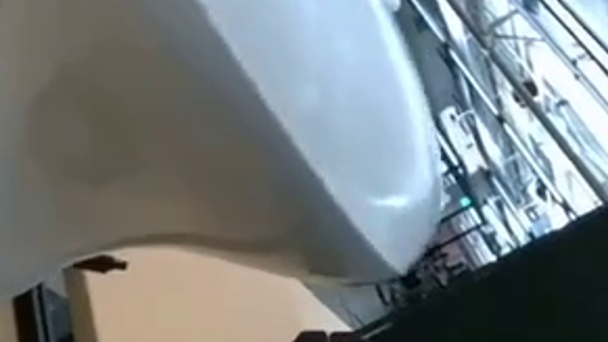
pixel (143, 278) distance from lens: 2.3 ft
pixel (249, 336) to pixel (502, 278) dist: 1.9 ft
line length pixel (502, 330) to pixel (143, 278): 2.5 ft
Distance (pixel (577, 251), pixel (251, 286)): 2.1 ft
shallower of pixel (502, 278) and pixel (249, 336): pixel (249, 336)
depth reading for pixel (577, 251): 4.2 ft
